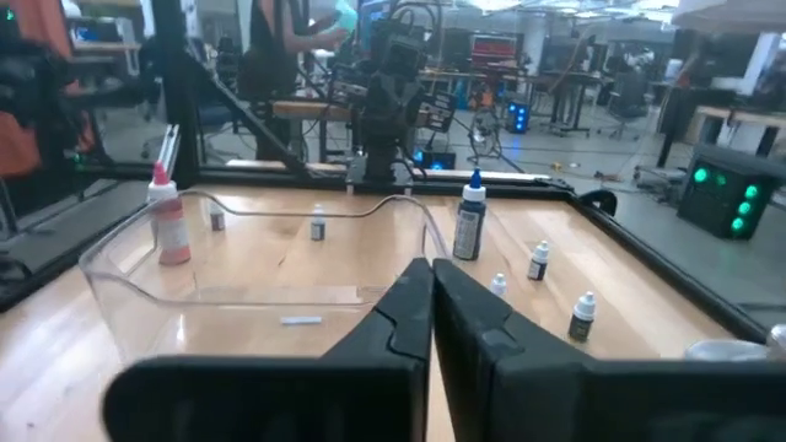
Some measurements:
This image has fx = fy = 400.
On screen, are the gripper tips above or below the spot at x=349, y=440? Above
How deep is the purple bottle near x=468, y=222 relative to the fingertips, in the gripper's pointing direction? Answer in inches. 14.5 in
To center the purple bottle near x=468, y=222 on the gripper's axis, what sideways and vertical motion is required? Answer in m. Right: 0.084 m; down: 0.124 m
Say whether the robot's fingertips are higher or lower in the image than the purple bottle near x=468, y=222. Lower
